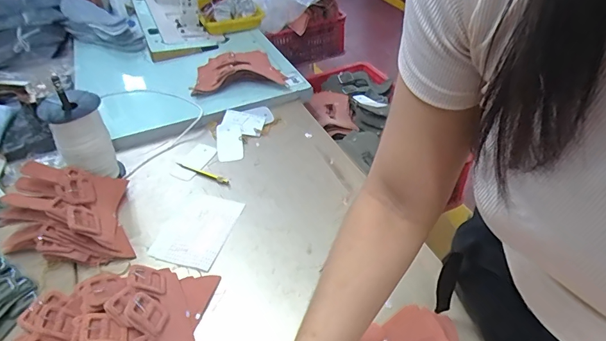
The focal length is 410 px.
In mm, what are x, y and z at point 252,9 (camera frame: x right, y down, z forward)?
(-154, -495, 1255)

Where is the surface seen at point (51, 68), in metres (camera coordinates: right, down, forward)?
(-0.683, -0.277, 1.099)

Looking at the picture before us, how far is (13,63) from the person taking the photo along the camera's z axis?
43.41 inches

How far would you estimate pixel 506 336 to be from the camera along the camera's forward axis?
1.447 feet

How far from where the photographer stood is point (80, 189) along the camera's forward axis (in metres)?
0.668

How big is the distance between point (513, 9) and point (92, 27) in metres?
1.195

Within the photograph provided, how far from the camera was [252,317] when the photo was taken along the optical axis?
585 millimetres

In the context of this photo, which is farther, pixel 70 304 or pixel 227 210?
pixel 227 210

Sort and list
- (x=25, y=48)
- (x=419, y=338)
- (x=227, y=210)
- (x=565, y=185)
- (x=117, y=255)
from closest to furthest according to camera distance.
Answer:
(x=565, y=185) < (x=419, y=338) < (x=117, y=255) < (x=227, y=210) < (x=25, y=48)

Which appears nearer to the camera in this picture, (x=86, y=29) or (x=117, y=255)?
(x=117, y=255)

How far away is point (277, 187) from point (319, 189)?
0.077 m

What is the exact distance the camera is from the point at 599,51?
182 mm

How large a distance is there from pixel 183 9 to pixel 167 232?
78.1cm

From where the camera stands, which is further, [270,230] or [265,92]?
[265,92]

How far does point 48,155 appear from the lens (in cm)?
83.5

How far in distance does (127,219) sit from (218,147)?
0.233 metres

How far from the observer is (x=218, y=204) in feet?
2.447

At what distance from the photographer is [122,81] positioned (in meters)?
1.172

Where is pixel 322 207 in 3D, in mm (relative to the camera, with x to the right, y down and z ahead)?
(35, 64, 718)

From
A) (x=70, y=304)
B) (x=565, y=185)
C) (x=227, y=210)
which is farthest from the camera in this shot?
(x=227, y=210)

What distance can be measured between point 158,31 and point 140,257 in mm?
778

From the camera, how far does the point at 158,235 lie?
2.291 ft

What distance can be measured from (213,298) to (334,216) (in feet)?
0.785
